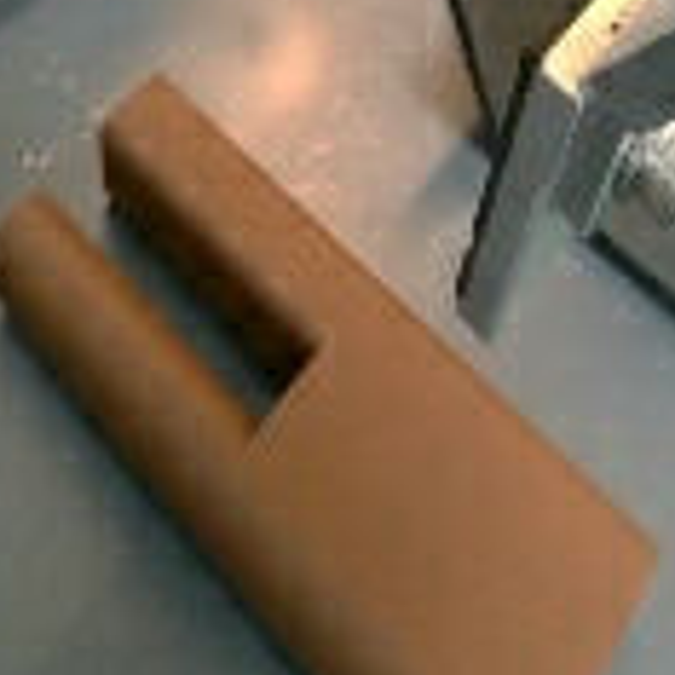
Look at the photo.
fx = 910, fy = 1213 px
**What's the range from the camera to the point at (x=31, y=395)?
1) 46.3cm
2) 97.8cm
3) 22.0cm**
3

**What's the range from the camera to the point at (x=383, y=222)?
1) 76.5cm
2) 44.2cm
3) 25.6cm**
3

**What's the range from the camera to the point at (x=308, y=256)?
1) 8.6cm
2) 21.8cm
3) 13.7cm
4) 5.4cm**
2

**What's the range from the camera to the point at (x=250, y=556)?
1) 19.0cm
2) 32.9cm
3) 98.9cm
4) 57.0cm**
1

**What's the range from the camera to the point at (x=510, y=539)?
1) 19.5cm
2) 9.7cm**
1

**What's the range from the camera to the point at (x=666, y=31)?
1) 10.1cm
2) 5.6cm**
1

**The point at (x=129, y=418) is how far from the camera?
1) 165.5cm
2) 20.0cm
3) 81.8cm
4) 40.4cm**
2

